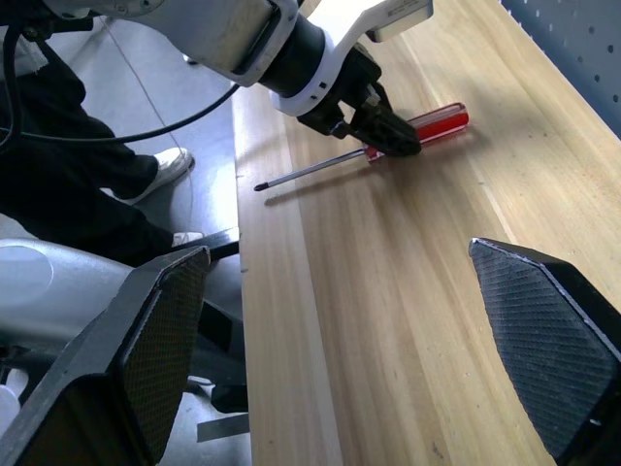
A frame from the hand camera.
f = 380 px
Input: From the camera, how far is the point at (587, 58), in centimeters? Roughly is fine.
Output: 29 cm
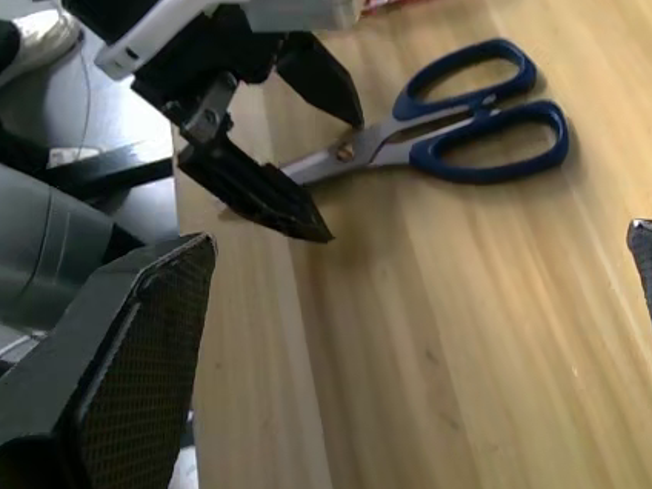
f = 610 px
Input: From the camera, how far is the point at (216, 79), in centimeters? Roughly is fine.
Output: 24 cm
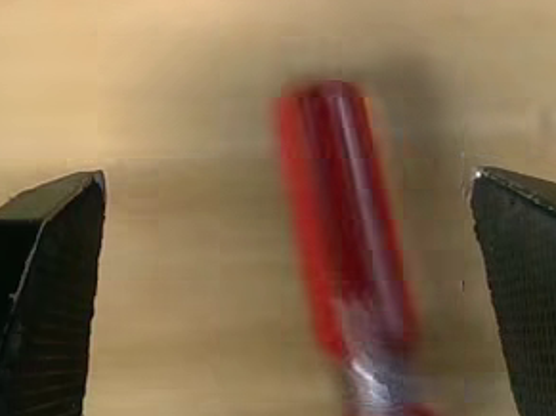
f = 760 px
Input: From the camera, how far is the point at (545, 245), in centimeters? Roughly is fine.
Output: 8 cm
